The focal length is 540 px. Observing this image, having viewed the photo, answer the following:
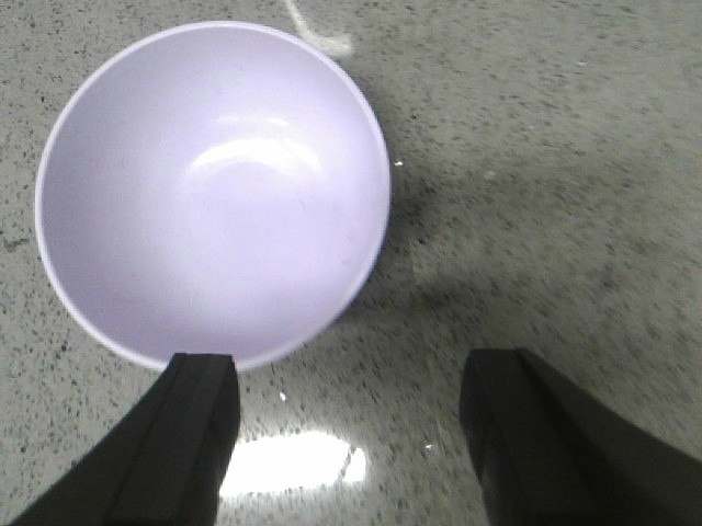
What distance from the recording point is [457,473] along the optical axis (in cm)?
23.5

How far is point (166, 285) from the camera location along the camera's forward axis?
23.5 cm

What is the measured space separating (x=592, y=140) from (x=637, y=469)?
221 millimetres

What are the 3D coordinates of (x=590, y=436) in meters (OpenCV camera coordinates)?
(0.034, 0.027, 0.077)

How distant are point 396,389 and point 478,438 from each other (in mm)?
149

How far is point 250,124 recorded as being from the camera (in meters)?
0.248

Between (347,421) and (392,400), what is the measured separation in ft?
0.072

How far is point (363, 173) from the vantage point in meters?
0.217

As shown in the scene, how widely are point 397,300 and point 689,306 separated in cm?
12.9

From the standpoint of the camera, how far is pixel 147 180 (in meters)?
0.244

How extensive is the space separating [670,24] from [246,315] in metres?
0.249

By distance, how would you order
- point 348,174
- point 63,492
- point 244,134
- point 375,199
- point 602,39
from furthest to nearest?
point 602,39, point 244,134, point 348,174, point 375,199, point 63,492

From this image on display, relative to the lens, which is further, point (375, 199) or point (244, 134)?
point (244, 134)

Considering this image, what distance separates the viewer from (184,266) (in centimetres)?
24.3

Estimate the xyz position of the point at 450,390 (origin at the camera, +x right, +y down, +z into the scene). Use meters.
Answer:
(0.045, 0.065, 0.241)

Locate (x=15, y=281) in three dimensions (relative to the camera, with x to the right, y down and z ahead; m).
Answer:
(-0.160, 0.018, 0.264)

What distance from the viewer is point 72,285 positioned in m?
0.204

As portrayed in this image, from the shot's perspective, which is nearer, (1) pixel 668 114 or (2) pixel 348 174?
(2) pixel 348 174

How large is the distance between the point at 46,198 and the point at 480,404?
185 millimetres

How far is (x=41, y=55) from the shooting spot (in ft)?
0.942

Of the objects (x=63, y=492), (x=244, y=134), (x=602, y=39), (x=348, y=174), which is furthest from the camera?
(x=602, y=39)

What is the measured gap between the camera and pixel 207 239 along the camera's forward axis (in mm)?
247
